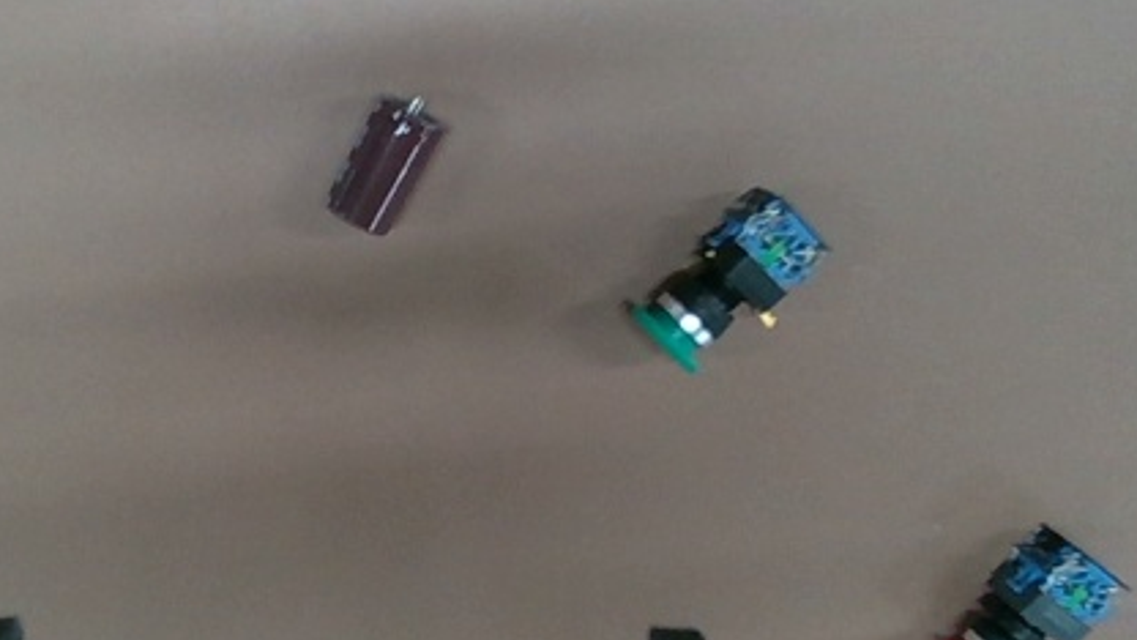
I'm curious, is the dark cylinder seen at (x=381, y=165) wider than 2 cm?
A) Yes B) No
A
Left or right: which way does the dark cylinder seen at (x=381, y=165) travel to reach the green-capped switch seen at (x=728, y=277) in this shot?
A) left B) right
B
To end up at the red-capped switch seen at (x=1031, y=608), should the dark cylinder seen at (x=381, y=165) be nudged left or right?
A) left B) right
B
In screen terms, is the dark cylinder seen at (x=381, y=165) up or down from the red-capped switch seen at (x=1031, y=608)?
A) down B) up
B
